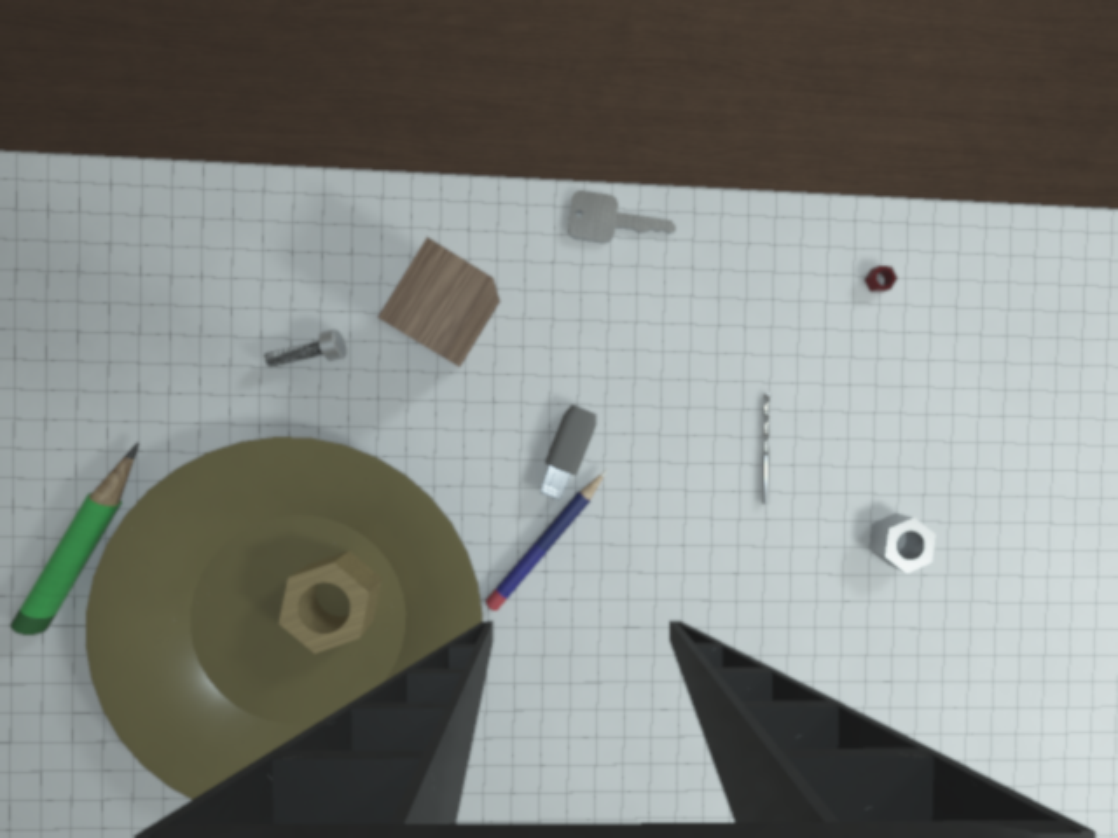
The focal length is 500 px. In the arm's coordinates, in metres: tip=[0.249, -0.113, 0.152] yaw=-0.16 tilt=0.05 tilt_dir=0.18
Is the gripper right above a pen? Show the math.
Pen: pixel (542, 545)
Where the gripper would land: (559, 533)
Error right in the picture ≈ -0.009 m
Error up in the picture ≈ -0.006 m
Picture right, in the arm's axes = (cos(yaw), sin(yaw)) = (cos(-0.16), sin(-0.16)) = (0.987, -0.159)
Picture up, in the arm's axes = (-sin(yaw), cos(yaw)) = (0.159, 0.987)
Move = error right · picture right + error up · picture up = -0.009 · (0.987, -0.159) + (-0.006) · (0.159, 0.987) = (-0.010, -0.004) m
New position = tip + move = (0.249, -0.113) + (-0.010, -0.004) = (0.239, -0.117) m
Length of the move = √((-0.010)² + (-0.004)²) = 0.011 m
Lined up (within 0.02 m)? 0.011 < 0.02, so yes
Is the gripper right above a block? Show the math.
Block: pixel (442, 302)
Where the gripper would land: (559, 533)
Error right in the picture ≈ -0.053 m
Error up in the picture ≈ 0.110 m
Picture right, in the arm's axes = (cos(yaw), sin(yaw)) = (cos(-0.16), sin(-0.16)) = (0.987, -0.159)
Picture up, in the arm's axes = (-sin(yaw), cos(yaw)) = (0.159, 0.987)
Move = error right · picture right + error up · picture up = -0.053 · (0.987, -0.159) + 0.110 · (0.159, 0.987) = (-0.035, 0.117) m
New position = tip + move = (0.249, -0.113) + (-0.035, 0.117) = (0.214, 0.004) m
Length of the move = √((-0.035)² + 0.117²) = 0.122 m
Lined up (within 0.02 m)? 0.122 ≥ 0.02, so no
